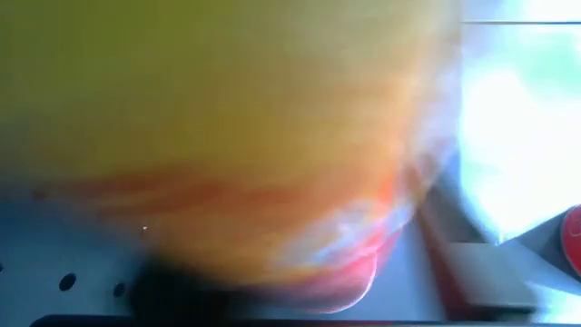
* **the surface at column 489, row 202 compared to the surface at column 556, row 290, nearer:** The surface at column 556, row 290.
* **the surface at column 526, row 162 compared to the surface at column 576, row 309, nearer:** The surface at column 576, row 309.
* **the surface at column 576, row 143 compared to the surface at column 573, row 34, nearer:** The surface at column 576, row 143.
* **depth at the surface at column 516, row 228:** 18.6 centimeters.
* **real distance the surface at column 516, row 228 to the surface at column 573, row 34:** 21.1 centimeters.
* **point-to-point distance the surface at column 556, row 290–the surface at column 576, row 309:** 1.1 centimeters.
